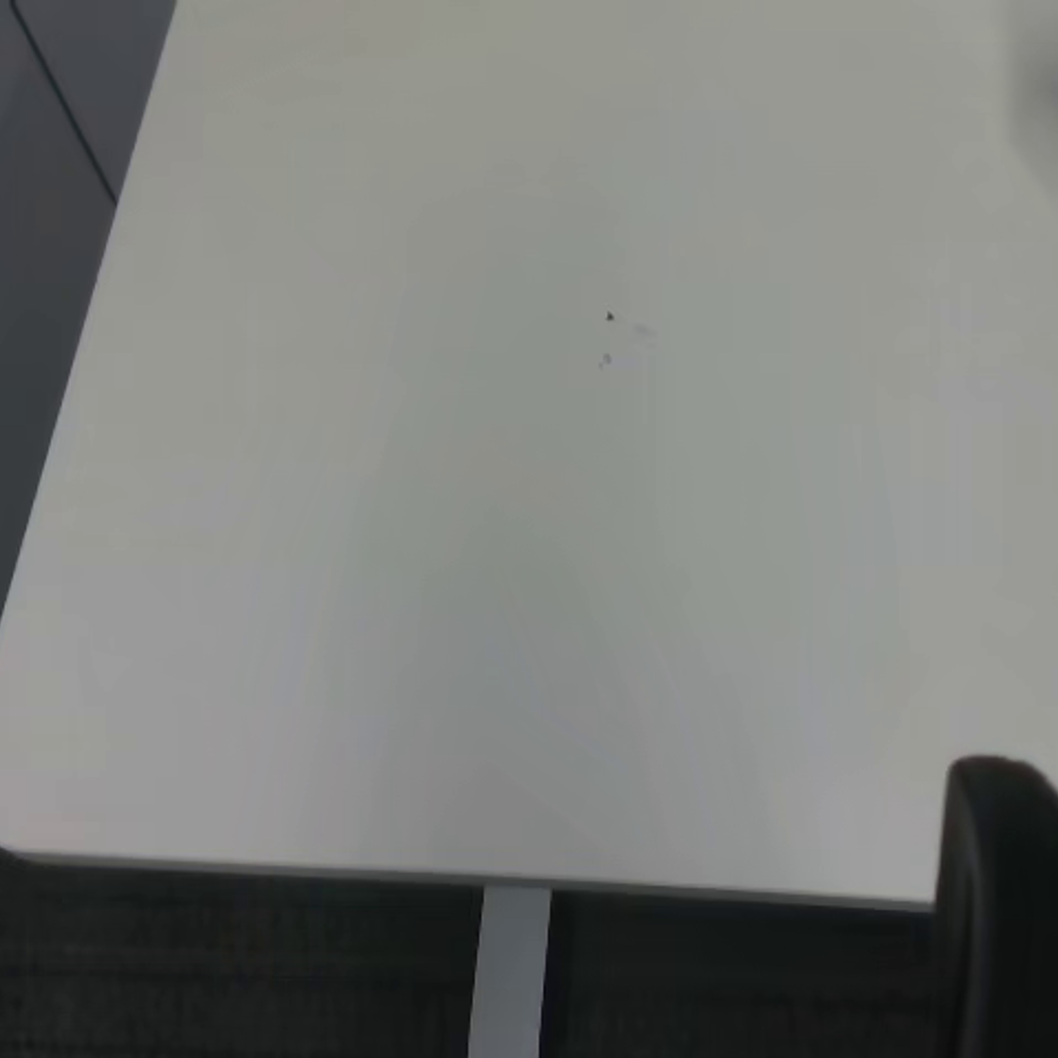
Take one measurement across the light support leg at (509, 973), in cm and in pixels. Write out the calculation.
Actual size ≈ 6.0 cm
Opposite edges: (476, 971), (544, 977)
Apparent size = √((544 - 476)² + (977 - 971)²) = 68 px
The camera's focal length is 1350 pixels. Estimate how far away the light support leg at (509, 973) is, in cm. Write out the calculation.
Distance = focal length · actual size / apparent size = 1350 · 6.0 / 68 = 119.1 cm
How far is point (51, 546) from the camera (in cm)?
52.4
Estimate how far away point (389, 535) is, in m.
0.524
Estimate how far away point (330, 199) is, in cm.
59.5
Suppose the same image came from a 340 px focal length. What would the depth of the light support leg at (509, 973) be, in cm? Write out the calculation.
Distance = focal length · actual size / apparent size = 340 · 6.0 / 68 = 30.0 cm
